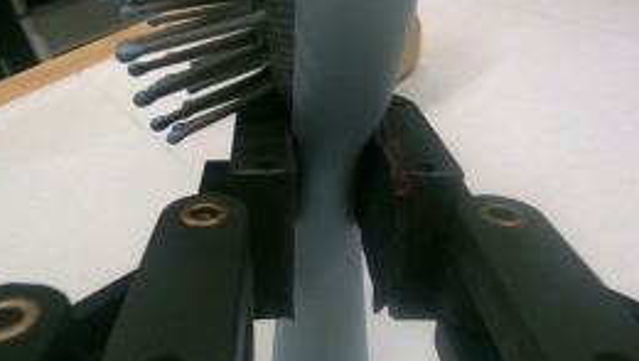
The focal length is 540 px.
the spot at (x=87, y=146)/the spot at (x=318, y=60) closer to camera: the spot at (x=318, y=60)
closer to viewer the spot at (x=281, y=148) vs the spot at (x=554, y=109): the spot at (x=281, y=148)
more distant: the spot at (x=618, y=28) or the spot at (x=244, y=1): the spot at (x=618, y=28)
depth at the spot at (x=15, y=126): 0.335 m
